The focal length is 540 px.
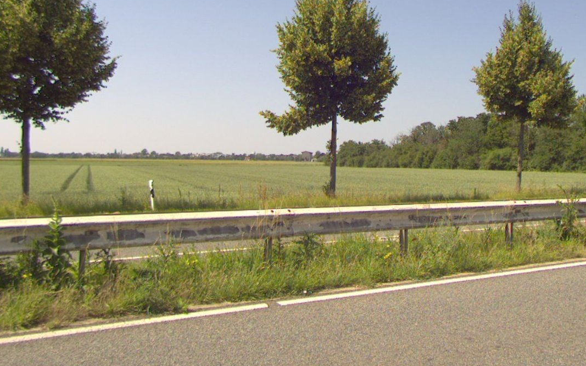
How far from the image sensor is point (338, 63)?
72.1 ft

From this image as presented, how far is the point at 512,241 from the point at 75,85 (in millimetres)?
16727

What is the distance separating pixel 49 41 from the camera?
17.7 meters

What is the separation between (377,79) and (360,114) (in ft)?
5.49

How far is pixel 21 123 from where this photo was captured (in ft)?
60.4

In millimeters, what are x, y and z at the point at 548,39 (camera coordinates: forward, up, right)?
(28947, 7590, 14093)

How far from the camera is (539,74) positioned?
88.3ft

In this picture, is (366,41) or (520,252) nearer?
(520,252)

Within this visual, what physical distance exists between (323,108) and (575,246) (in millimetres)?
16333

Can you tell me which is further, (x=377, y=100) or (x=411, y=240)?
(x=377, y=100)

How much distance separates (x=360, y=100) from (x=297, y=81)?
9.38ft

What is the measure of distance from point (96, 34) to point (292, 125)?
8460 mm

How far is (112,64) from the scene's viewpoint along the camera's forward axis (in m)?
20.3

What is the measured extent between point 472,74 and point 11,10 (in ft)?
77.5

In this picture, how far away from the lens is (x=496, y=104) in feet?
96.3

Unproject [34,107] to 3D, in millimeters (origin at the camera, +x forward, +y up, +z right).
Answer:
(17829, 2387, -8453)

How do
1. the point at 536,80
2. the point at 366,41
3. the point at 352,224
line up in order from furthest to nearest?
the point at 536,80
the point at 366,41
the point at 352,224

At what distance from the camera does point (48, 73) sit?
17678mm

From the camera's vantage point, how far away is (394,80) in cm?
2284

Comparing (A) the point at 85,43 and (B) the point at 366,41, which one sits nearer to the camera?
(A) the point at 85,43

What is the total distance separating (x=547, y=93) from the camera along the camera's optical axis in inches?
1061

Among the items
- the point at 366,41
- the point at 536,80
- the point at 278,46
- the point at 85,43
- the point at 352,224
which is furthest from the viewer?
the point at 536,80

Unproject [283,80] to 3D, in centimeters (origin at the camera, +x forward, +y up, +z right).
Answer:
(2517, 461, -41)
